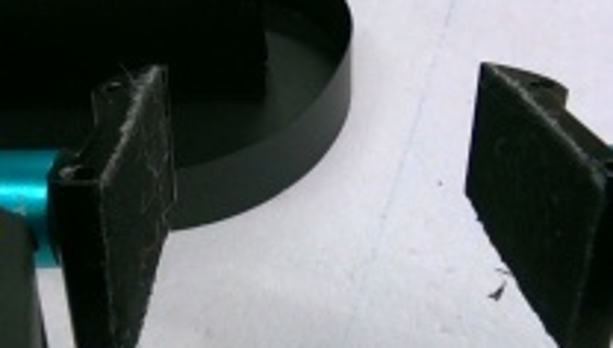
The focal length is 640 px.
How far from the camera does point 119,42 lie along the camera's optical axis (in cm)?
24.4

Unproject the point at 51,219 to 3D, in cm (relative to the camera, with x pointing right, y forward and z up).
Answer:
(-3.1, 7.6, -0.6)

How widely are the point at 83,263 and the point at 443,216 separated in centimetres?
16.3

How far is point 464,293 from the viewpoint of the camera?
0.200m

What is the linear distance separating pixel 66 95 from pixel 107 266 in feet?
0.684

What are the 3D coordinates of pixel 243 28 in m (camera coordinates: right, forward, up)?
(-0.024, 0.240, 0.055)

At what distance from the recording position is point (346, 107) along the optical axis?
25.0 centimetres

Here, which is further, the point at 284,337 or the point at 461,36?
the point at 461,36

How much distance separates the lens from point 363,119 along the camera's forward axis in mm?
257

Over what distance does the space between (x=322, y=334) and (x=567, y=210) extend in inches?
4.71

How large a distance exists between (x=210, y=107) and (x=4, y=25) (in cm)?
8.6

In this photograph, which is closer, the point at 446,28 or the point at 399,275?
the point at 399,275

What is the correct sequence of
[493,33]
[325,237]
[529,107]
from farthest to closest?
[493,33], [325,237], [529,107]

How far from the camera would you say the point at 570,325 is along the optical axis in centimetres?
8.5

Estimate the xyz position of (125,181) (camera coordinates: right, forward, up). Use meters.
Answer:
(-0.024, 0.082, -0.001)

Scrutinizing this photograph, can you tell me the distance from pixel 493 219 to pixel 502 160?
0.011 metres

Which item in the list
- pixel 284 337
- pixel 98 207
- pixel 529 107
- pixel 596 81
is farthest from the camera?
pixel 596 81

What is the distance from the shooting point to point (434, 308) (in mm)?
197

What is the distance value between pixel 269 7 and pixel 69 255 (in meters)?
0.249

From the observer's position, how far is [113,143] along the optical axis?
8.1 centimetres

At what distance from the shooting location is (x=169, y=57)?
0.250 metres

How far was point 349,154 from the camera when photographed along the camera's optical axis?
0.798 ft

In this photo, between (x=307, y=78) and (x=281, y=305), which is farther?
(x=307, y=78)
